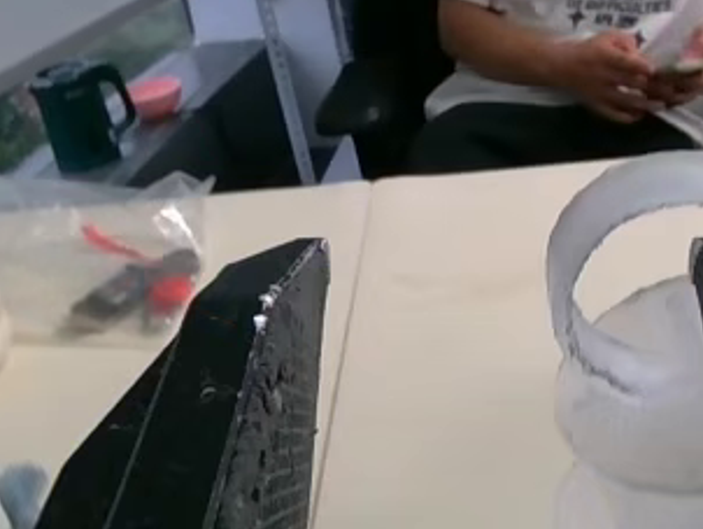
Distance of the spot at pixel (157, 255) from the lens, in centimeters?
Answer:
62.9 cm.
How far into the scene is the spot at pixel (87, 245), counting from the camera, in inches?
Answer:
24.8 in.
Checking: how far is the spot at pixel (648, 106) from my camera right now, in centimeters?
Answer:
112.2 cm.
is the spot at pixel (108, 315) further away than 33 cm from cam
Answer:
Yep.
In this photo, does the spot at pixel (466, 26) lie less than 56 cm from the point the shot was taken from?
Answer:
Nope.
